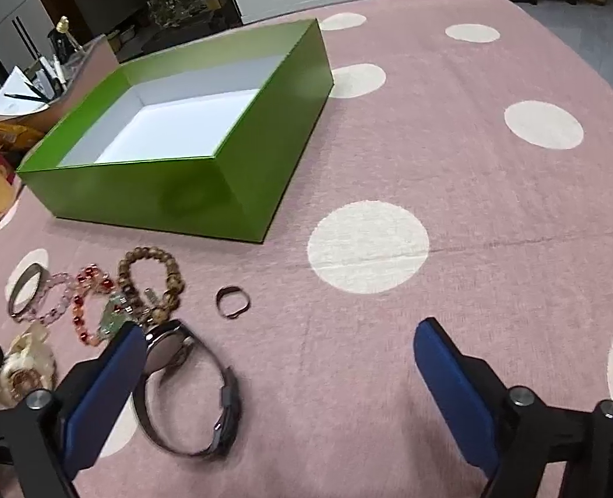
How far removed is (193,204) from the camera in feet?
0.709

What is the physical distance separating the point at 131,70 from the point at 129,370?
0.426 metres

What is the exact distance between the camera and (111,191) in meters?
0.236

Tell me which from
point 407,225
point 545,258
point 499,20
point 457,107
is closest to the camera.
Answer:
point 545,258

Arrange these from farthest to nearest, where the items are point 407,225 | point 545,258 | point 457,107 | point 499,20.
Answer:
1. point 499,20
2. point 457,107
3. point 407,225
4. point 545,258

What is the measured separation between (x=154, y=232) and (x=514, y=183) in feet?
0.884

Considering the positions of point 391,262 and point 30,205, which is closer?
point 391,262

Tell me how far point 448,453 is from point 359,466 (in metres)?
0.041

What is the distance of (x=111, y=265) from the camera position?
0.260 meters

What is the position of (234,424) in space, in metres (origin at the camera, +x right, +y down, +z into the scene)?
(-0.034, 0.088, 0.160)

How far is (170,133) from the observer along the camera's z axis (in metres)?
0.356

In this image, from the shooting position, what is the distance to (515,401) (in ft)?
0.232

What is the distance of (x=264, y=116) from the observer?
0.709 ft

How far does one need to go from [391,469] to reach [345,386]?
4.8 centimetres

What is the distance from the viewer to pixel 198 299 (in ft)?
0.722

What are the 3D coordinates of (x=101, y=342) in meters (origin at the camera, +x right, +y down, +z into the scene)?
(-0.142, 0.068, 0.216)

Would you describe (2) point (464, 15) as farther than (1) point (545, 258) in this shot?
Yes

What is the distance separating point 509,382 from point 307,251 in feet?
0.458

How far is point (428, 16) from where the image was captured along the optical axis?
404 mm

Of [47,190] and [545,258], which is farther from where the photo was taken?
[47,190]

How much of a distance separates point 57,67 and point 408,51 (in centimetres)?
55.3

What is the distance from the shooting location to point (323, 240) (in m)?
0.223

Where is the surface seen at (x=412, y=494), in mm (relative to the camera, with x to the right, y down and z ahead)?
(49, 109, 126)
